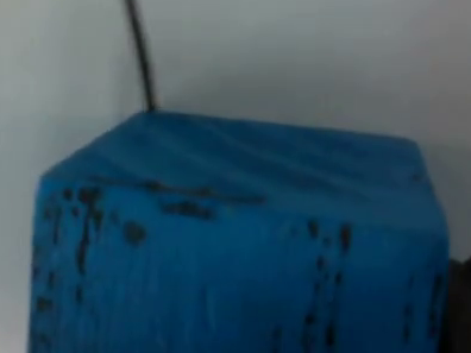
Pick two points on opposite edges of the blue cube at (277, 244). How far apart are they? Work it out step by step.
Actual size ≈ 5.3 cm
Edges: (32, 244), (447, 244)
Size in pixels = 447 − 32 = 415 px
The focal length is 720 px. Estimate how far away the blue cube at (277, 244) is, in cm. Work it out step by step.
Depth = focal length × actual size ÷ size in pixels = 720 × 5.3 ÷ 415 = 9.2 cm
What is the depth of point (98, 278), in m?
0.097
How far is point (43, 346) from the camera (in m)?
0.099
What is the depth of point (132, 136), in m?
0.123
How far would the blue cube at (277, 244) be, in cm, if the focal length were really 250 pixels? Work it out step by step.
Depth = focal length × actual size ÷ size in pixels = 250 × 5.3 ÷ 415 = 3.2 cm
